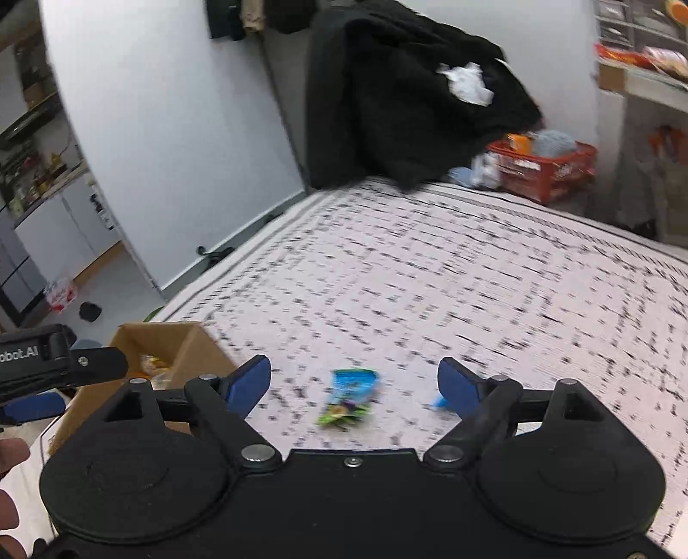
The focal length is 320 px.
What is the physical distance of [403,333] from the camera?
0.312m

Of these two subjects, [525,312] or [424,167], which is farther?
[424,167]

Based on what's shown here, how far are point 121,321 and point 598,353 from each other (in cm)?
172.6

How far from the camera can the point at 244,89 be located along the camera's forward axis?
1212 mm

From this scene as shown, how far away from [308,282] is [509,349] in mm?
256

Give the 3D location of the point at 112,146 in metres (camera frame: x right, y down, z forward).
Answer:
(-0.939, -0.535, 0.900)

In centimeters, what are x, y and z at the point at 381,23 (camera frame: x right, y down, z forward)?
(4.7, -43.5, 40.4)

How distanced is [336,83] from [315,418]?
477 mm

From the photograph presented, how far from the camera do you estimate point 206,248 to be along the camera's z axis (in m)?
1.366

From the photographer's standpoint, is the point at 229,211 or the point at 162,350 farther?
the point at 229,211

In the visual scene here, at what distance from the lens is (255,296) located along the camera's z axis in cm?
42.9

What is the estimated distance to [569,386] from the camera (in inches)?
3.06

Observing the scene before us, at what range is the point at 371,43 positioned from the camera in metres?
0.420

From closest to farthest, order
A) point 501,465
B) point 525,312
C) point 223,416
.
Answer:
point 501,465 < point 223,416 < point 525,312

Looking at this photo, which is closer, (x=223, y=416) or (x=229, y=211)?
(x=223, y=416)

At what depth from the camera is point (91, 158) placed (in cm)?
85.4

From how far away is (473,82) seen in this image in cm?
48.6

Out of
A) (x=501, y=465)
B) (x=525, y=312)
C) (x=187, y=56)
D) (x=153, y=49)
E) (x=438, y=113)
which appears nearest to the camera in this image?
(x=501, y=465)

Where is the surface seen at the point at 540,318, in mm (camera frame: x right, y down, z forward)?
(181, 33, 272)

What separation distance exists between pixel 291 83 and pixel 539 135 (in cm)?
115.1

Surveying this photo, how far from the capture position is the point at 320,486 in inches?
1.92

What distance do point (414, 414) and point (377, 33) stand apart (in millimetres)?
551

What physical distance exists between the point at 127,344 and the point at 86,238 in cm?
225.4
